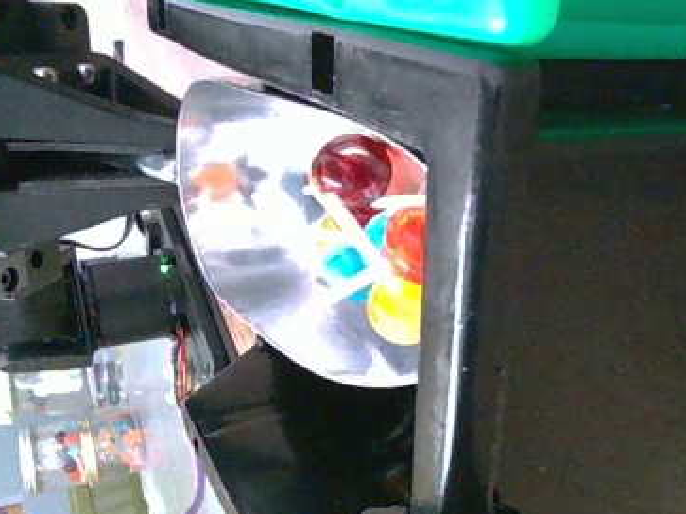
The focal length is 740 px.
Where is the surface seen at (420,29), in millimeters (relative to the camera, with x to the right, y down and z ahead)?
(8, -22, 72)

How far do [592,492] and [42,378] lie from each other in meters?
0.974

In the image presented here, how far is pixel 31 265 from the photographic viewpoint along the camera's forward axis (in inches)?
10.13

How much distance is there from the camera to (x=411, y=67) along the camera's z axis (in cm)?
7.0

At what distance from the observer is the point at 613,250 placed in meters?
0.081

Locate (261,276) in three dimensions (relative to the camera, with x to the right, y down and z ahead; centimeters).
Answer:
(-1.9, 0.5, 18.4)

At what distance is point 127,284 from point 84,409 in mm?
488

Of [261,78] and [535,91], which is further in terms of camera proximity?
[261,78]

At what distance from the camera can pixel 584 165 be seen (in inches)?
2.94

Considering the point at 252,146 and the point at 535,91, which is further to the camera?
the point at 252,146

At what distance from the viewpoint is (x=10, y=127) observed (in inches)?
8.50

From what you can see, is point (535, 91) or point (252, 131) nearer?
point (535, 91)

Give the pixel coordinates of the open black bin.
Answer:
[639, 325]

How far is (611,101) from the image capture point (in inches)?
3.65

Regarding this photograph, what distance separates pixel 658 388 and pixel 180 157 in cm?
13.5

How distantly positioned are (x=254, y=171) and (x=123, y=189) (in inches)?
2.16

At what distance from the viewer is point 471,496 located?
0.075m

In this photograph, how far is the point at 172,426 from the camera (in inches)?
28.70
